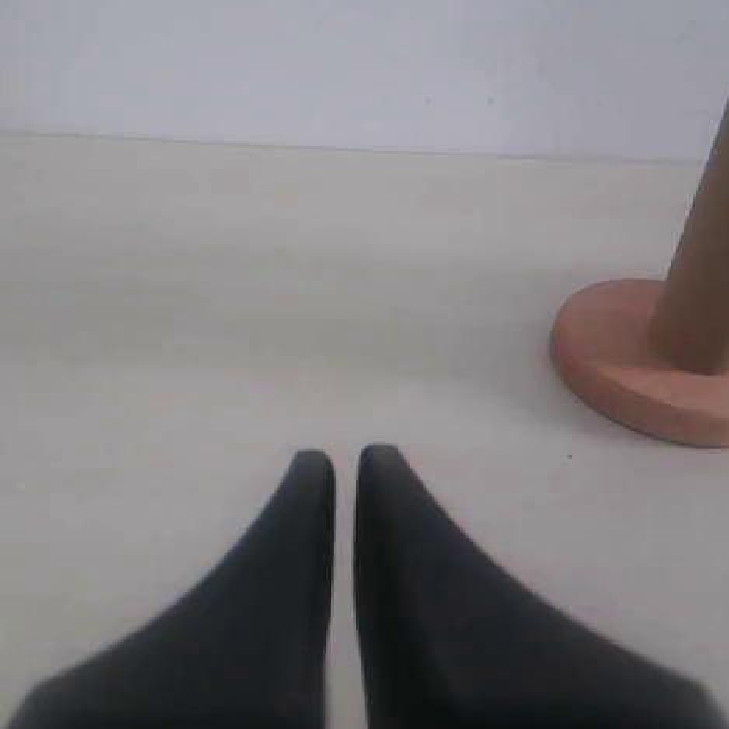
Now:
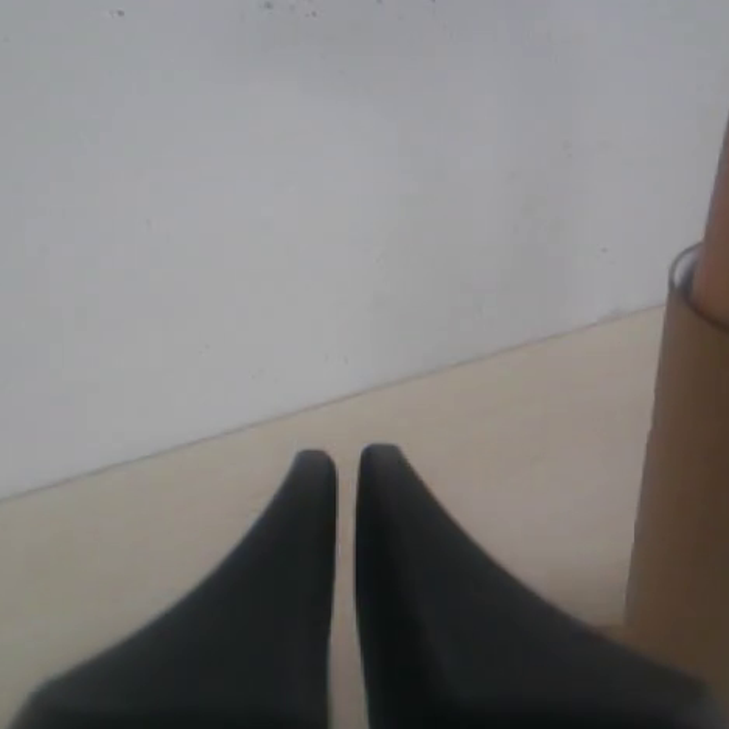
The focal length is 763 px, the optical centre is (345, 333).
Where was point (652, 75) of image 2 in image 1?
out of view
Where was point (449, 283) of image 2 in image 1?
[608, 69]
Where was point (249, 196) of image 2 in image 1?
out of view
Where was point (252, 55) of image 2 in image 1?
out of view
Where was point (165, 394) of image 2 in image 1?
[351, 86]
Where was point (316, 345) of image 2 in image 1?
[481, 88]
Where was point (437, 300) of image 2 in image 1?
[593, 83]
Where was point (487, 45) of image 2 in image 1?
out of view
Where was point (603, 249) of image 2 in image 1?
out of view
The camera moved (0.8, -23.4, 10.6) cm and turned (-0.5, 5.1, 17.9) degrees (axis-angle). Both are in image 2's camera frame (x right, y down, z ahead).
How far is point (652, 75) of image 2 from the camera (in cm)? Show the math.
Match in image 1: out of view, so can't triangulate
Depth ~ 48.7 cm
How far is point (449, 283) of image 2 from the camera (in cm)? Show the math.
Match in image 1: (608, 69)
Lens distortion: small
With the camera's turn undone = (608, 69) rotated by (0.5, -5.1, -17.9) degrees = (444, 11)
Shift in y = 11 - 283 = -272 px
Pixels from centre = 11 - 333 = -322 px
Depth = (focal length * move down - pixels from centre * move ahead) / shift = (763 * (-23.4) - (-322) * 10.6) / (-272) = (-17854.2 - (-3413.2)) / (-272) = -14441 / (-272) = 53.1 cm
